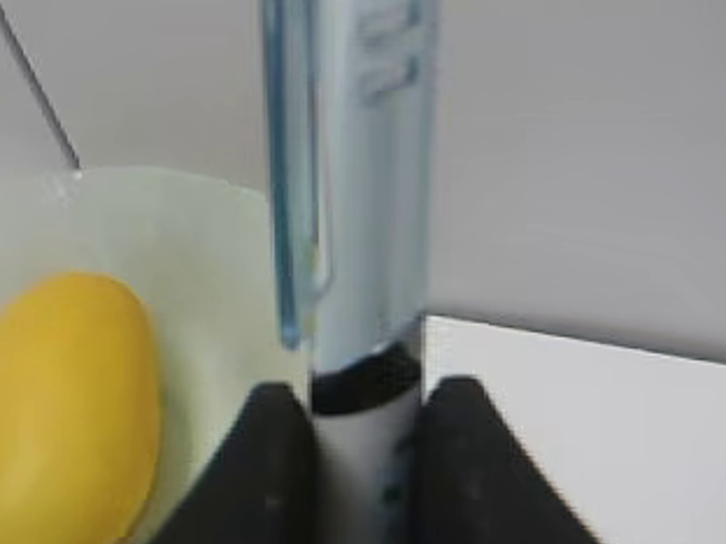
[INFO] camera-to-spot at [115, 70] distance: 414 millimeters
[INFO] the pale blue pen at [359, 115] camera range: 96 millimeters
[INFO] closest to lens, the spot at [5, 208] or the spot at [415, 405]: the spot at [415, 405]
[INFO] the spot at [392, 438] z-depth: 109 millimeters
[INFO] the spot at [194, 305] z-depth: 434 millimeters
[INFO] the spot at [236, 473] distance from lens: 98 millimeters
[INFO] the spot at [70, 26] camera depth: 403 millimeters
